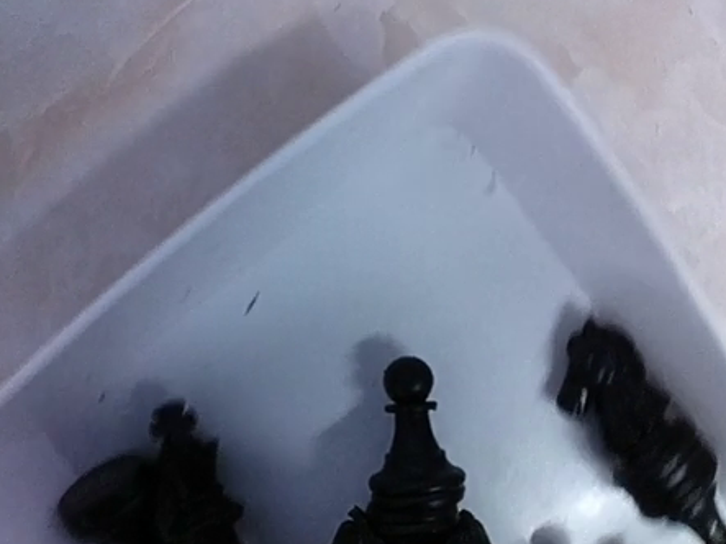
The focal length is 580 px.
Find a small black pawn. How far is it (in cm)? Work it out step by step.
Position in the image: (420, 490)
Edge pixels: (371, 487), (461, 499)
Apparent size = √((461 - 371)² + (499 - 487)²) = 91 px
Actual size ≈ 1.4 cm
Distance = focal length × actual size / apparent size = 580 × 1.4 / 91 = 8.9 cm
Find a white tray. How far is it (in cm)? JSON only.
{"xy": [449, 223], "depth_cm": 10.1}
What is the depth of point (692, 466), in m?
0.089
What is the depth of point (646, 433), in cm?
9.1
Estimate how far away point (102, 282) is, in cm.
9.9
